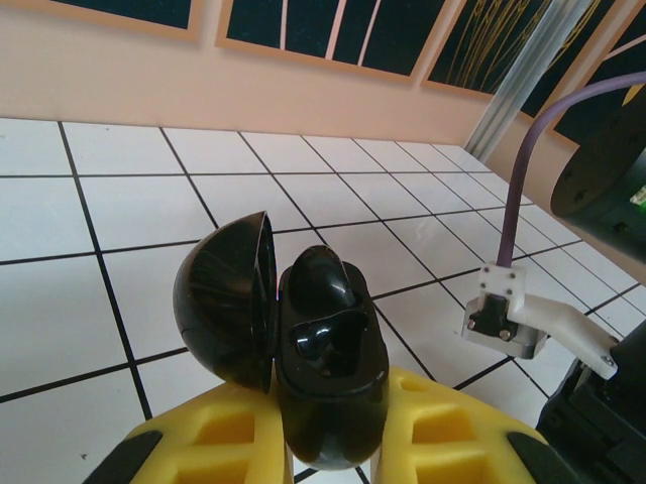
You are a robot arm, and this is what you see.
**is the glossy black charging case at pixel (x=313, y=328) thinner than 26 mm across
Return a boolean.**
false

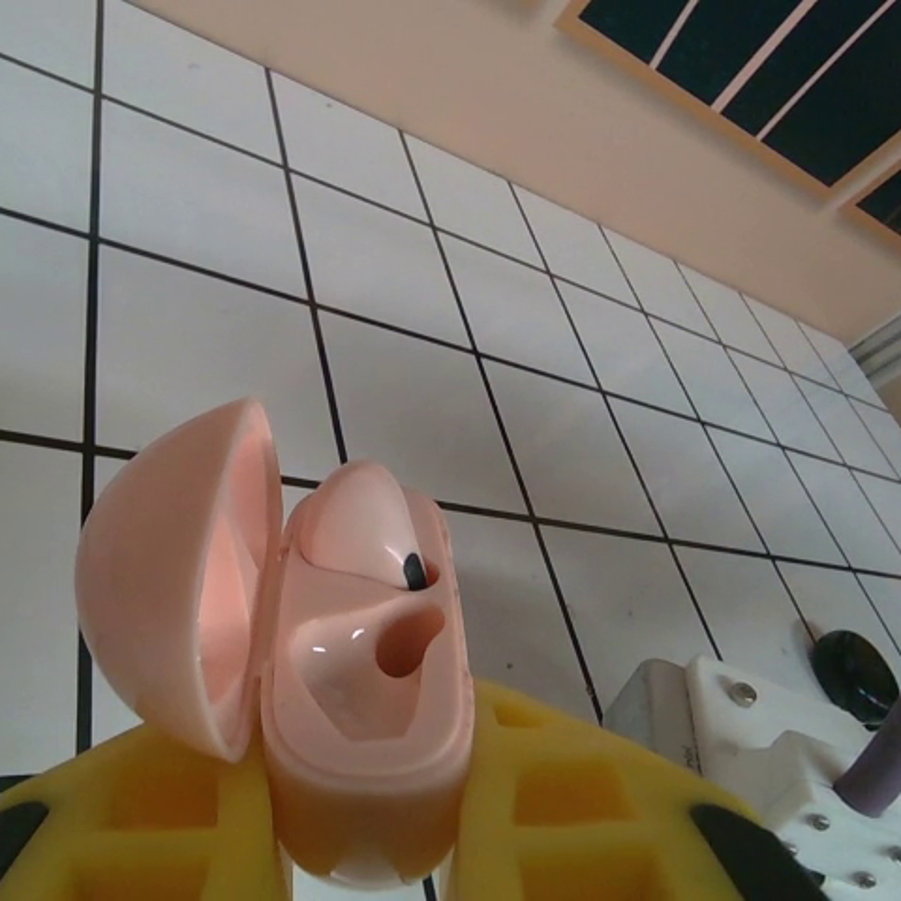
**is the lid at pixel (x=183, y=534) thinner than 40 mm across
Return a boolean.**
true

